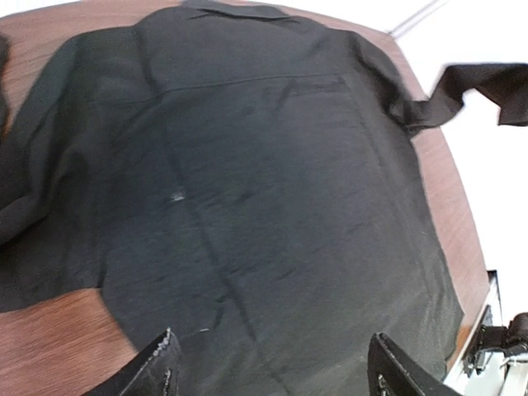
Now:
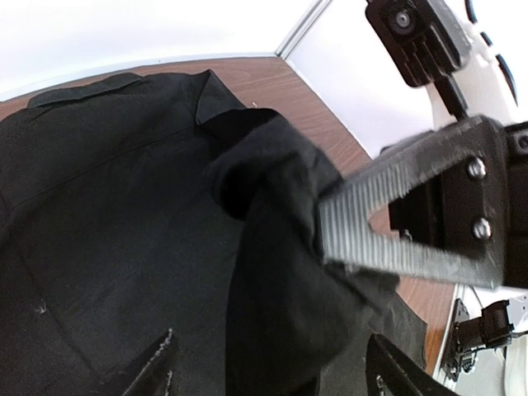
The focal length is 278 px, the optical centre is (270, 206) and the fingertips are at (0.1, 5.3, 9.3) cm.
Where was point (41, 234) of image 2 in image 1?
[190, 125]
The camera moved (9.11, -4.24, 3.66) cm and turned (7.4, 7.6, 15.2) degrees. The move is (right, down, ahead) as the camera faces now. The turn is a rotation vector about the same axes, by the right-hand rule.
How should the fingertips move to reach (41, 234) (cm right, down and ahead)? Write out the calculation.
Same point in image 1: (190, 125)
Lens distortion: too large to triangulate
Estimated depth ≈ 19.0 cm
Right of the camera ≈ -20.6 cm
Down from the camera ≈ 2.5 cm
Offset = (right, down, depth) − fingertips = (-20.6, 2.5, 19.0) − (0.1, 5.3, 9.3) = (-20.7, -2.8, 9.7) cm
Is that point where the fingertips would close? no
